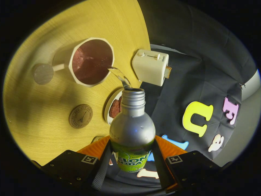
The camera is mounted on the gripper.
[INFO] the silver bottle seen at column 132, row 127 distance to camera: 9.3 cm
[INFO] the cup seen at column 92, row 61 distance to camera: 16.2 cm
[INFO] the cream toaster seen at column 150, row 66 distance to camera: 37.3 cm
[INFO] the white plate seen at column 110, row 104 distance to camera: 32.8 cm
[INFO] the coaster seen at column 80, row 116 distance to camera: 23.8 cm
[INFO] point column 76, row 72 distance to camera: 16.0 cm
